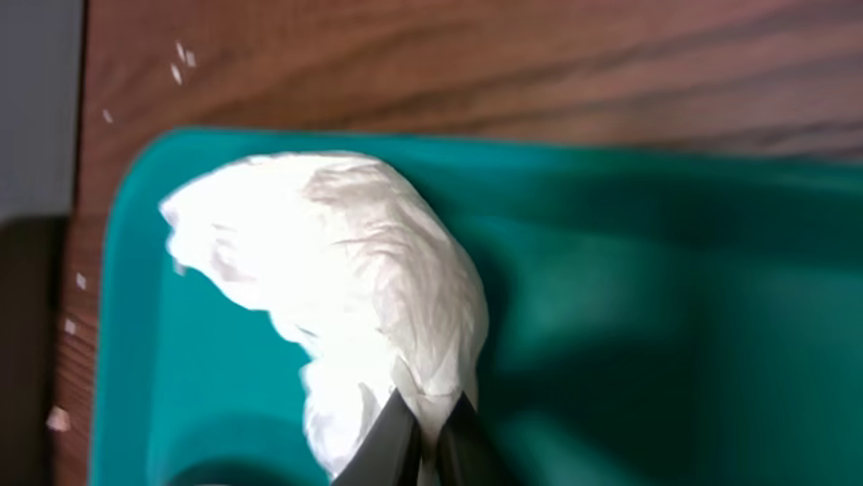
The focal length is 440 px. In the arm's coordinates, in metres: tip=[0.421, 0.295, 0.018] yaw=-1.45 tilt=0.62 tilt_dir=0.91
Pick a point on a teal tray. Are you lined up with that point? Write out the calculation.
Teal tray: pixel (669, 263)
Where the gripper would land if it went straight down: (464, 374)
Error right in the image ≈ 0.046 m
Error up in the image ≈ 0.031 m
Image right, in the arm's axes = (cos(yaw), sin(yaw)) = (cos(-1.45), sin(-1.45)) = (0.121, -0.993)
Image up, in the arm's axes = (-sin(yaw), cos(yaw)) = (0.993, 0.121)
Move = error right × image right + error up × image up = 0.046 × (0.121, -0.993) + 0.031 × (0.993, 0.121) = (0.036, -0.042) m
Target = tip + move = (0.421, 0.295) + (0.036, -0.042) = (0.457, 0.253) m
Length of the move = √(0.036² + (-0.042)²) = 0.055 m
Lined up (within 0.02 m)? 0.055 ≥ 0.02, so no
